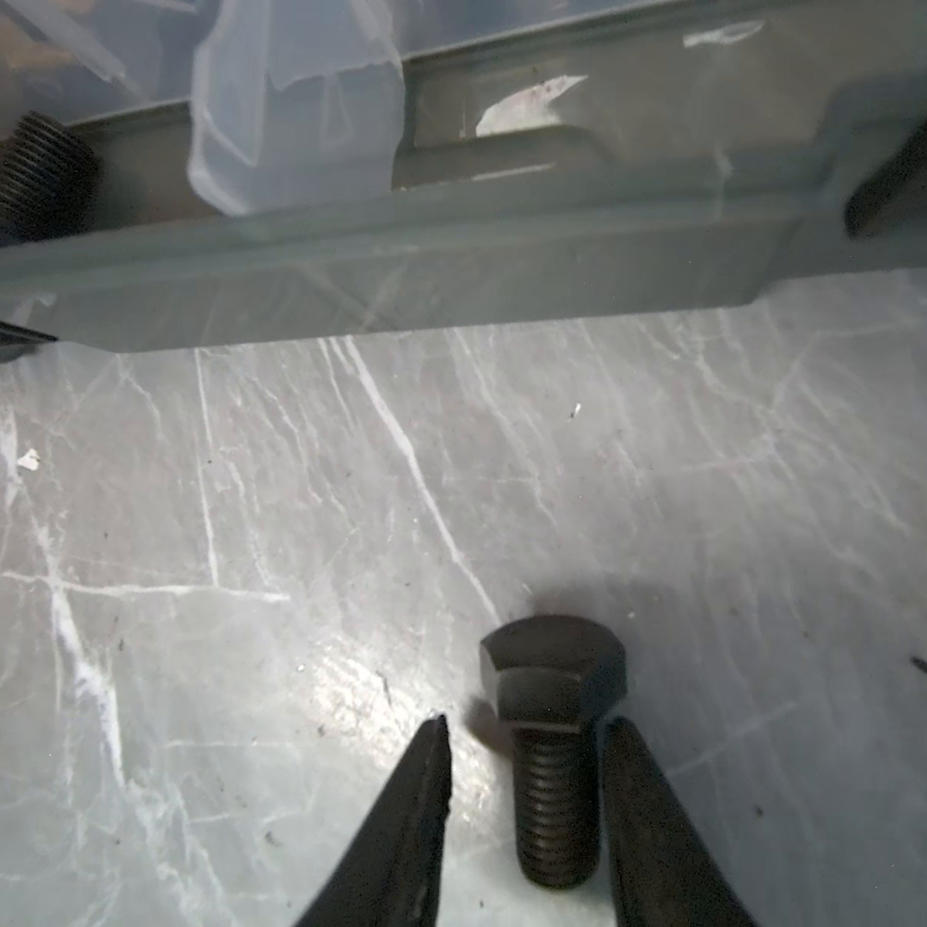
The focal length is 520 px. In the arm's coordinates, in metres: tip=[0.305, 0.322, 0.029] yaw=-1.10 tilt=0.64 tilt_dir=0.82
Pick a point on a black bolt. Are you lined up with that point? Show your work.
Black bolt: pixel (551, 682)
Going straight down, the gripper lands at: (519, 746)
Offset right in the image: about 0.008 m
Offset up in the image: about 0.014 m
Image right, in the arm's axes = (cos(yaw), sin(yaw)) = (cos(-1.10), sin(-1.10)) = (0.454, -0.891)
Image up, in the arm's axes = (-sin(yaw), cos(yaw)) = (0.891, 0.454)
Move = offset right * image right + offset up * image up = 0.008 * (0.454, -0.891) + 0.014 * (0.891, 0.454) = (0.016, -0.001) m
Target = tip + move = (0.305, 0.322) + (0.016, -0.001) = (0.321, 0.321) m
Distance to move = sqrt(0.016^2 + (-0.001)^2) = 0.016 m
Lined up (within 0.02 m)? 0.016 < 0.02, so yes
